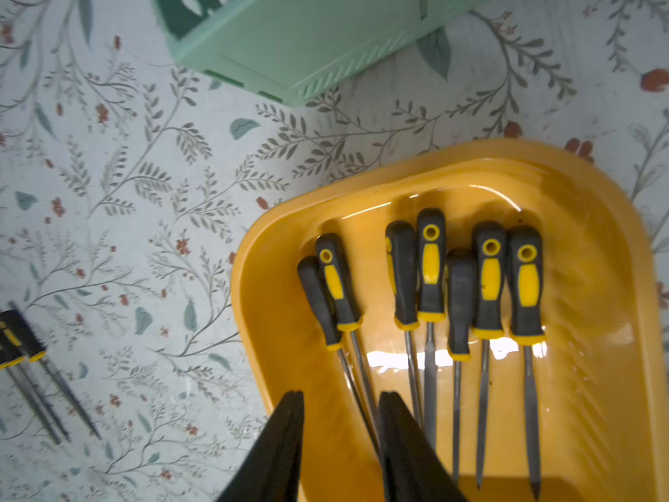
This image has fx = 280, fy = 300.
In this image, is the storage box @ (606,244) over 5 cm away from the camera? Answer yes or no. Yes.
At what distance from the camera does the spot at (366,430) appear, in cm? About 21.4 cm.
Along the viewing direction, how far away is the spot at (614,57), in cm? About 12.3 cm.
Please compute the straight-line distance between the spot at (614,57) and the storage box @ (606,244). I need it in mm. About 90 mm.
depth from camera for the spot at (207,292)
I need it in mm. About 241 mm.
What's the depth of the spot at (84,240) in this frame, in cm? About 27.6 cm.
